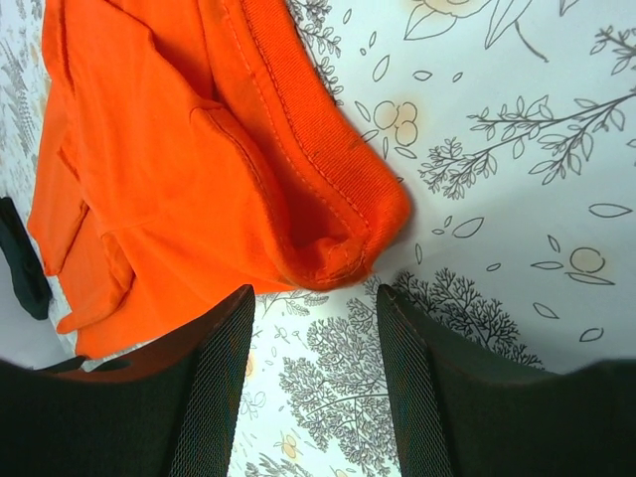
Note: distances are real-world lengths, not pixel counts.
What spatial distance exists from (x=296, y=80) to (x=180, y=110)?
0.209 ft

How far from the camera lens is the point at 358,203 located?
0.137 meters

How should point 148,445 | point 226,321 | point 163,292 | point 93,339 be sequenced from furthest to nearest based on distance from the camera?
point 93,339, point 163,292, point 226,321, point 148,445

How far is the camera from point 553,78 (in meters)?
0.093

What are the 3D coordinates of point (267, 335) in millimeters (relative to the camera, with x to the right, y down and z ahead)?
(-29, 52, 221)

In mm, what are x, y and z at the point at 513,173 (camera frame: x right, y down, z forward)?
(53, -19, 106)

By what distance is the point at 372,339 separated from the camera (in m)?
0.164

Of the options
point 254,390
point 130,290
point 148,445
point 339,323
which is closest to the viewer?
point 148,445

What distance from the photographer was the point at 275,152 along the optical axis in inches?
6.06

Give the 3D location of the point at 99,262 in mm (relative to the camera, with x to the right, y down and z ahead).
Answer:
(-226, 21, 400)

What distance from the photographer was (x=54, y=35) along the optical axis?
0.256 m

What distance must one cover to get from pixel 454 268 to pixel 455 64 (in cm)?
6.2

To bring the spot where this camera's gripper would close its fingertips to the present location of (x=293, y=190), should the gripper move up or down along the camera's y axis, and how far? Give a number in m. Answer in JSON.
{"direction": "up", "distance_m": 0.040}

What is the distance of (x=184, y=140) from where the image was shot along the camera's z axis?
19.0 centimetres

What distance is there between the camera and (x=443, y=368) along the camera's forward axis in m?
0.072

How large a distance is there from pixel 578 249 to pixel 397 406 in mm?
64

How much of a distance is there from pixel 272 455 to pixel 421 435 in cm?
21.8

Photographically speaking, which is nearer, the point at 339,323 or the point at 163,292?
the point at 339,323

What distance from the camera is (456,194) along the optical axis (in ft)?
0.391

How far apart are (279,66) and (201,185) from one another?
0.074 m

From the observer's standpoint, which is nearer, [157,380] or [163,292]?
[157,380]

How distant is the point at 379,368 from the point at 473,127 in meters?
0.105

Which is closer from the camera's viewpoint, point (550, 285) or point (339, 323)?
point (550, 285)

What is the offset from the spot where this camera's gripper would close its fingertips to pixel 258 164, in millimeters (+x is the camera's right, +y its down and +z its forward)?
(-21, -49, 0)

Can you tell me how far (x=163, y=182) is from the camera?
227 mm

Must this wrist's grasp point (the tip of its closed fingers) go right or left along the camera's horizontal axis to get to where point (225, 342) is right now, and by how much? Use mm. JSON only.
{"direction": "left", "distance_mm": 22}

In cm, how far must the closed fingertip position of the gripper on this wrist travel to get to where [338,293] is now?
2.3
